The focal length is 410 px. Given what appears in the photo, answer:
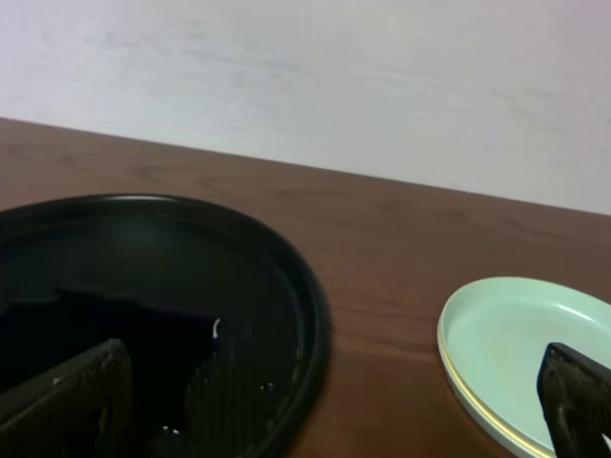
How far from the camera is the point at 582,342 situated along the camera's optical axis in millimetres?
337

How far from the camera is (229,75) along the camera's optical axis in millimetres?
579

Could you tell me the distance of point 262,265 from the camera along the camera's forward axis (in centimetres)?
39.9

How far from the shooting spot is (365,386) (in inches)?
11.57

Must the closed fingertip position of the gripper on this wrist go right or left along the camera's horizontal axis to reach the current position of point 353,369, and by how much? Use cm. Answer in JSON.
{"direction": "right", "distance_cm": 3.0}

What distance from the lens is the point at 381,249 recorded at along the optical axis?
0.446m

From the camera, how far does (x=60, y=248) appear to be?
399mm

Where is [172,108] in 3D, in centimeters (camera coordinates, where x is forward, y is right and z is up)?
(62.1, -19.5, 17.8)

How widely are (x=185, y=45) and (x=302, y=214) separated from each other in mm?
290

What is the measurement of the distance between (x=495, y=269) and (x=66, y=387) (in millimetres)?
437

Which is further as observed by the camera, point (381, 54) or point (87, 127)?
point (87, 127)

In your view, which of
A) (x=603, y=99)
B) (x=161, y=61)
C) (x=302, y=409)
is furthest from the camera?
(x=161, y=61)

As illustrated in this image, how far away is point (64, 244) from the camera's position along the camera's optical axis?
403mm

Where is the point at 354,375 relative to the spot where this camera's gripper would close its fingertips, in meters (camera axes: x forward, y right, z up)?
(0.206, 0.031, -0.073)

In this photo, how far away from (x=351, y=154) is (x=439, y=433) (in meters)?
0.418

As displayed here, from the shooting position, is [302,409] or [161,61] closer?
[302,409]

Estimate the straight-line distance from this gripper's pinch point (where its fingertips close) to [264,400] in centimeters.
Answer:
19.9

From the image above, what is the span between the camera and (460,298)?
0.346 meters

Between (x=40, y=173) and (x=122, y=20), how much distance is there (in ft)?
0.758

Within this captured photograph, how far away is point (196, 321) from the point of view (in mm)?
332

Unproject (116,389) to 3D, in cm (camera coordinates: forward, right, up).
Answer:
(8.7, -3.9, -3.3)

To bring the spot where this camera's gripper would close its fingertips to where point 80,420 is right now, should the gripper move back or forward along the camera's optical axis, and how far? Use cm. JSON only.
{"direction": "back", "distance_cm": 1.9}

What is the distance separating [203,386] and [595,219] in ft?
1.857

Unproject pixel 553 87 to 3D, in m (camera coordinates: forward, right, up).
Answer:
(0.505, 0.316, 0.181)

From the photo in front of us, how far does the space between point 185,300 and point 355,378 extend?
0.507 ft

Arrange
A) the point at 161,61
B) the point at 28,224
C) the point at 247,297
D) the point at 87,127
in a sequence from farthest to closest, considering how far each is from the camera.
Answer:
the point at 87,127 → the point at 161,61 → the point at 28,224 → the point at 247,297

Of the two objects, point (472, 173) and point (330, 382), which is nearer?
point (330, 382)
